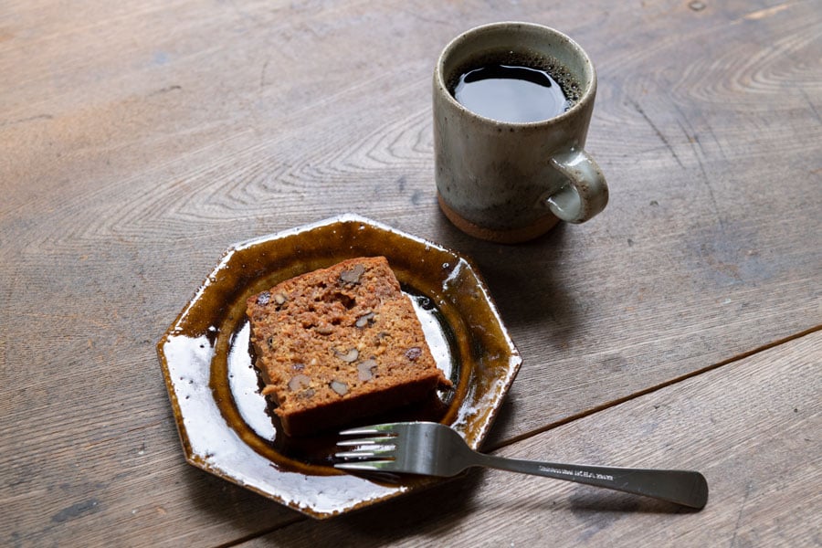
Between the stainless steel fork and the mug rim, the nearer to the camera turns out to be the stainless steel fork.
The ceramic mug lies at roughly 22.0 inches from the camera.
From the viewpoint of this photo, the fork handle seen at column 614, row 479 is 20.4 inches away.
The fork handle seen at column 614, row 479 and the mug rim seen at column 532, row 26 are 9.5 inches apart.
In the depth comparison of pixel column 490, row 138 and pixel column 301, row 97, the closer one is pixel column 490, row 138.
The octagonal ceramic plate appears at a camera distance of 21.4 inches.
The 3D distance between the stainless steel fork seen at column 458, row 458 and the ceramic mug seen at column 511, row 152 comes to 6.1 inches.
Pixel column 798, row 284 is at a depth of 24.0 inches.
